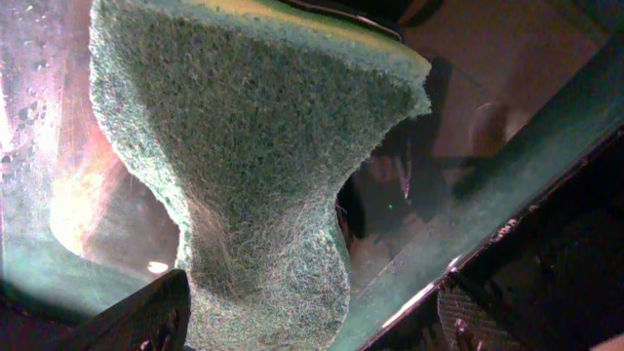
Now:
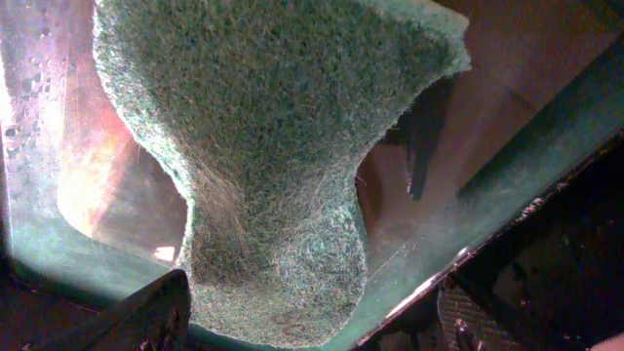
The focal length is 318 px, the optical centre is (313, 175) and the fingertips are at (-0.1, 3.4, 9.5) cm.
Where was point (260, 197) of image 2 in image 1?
[244, 227]
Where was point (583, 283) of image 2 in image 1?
[557, 300]
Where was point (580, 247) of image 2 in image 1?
[550, 267]
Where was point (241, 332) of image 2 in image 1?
out of view
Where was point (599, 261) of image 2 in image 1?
[569, 280]
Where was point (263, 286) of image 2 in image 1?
[250, 309]
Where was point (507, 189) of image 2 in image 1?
[483, 211]
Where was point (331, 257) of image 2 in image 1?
[314, 278]
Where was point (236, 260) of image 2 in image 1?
[224, 284]
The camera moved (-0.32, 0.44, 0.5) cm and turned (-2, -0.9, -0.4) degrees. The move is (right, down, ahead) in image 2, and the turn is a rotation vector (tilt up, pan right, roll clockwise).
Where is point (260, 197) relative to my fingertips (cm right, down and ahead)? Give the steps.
In image 1: (244, 227)
Lens distortion: small
With the camera's turn undone = (244, 227) rotated by (2, 0.9, 0.4) degrees = (249, 215)
Shift in y = 215 − 197 = 18 px
Pixels from centre = 215 − 175 = 40 px
Depth = (focal length × move down − pixels from centre × move ahead) ÷ shift = (318 × 0.44 − 40 × 0.5) ÷ 18 = (139.92 − 20) ÷ 18 = 119.92 ÷ 18 = 6.7 cm
Right of the camera = (x − centre x) × depth ÷ focal length = (260 − 313) × 6.7 ÷ 318 = -1.1 cm
Down from the camera = (y − centre y) × depth ÷ focal length = (197 − 175) × 6.7 ÷ 318 = 0.5 cm
From the fingertips = (right, down, depth) − fingertips = (-1.1, 0.5, 6.7) − (-0.1, 3.4, 9.5) = (-1.0, -2.9, -2.8) cm
Would the fingertips close on that exact spot? no
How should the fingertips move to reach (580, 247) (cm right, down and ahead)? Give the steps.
In image 1: (550, 267)
Lens distortion: small
With the camera's turn undone = (550, 267) rotated by (2, 0.9, 0.4) degrees = (555, 258)
Shift in x = 555 − 580 = -25 px
Pixels from centre = 555 − 313 = 242 px
Depth = (focal length × move right − pixels from centre × move ahead) ÷ shift = (318 × (-0.32) − 242 × 0.5) ÷ (-25) = (-101.76 − 121) ÷ (-25) = -222.76 ÷ (-25) = 8.9 cm
Right of the camera = (x − centre x) × depth ÷ focal length = (580 − 313) × 8.9 ÷ 318 = 7.5 cm
Down from the camera = (y − centre y) × depth ÷ focal length = (247 − 175) × 8.9 ÷ 318 = 2.0 cm
From the fingertips = (right, down, depth) − fingertips = (7.5, 2.0, 8.9) − (-0.1, 3.4, 9.5) = (7.6, -1.4, -0.6) cm
Would the fingertips close on that exact spot? no
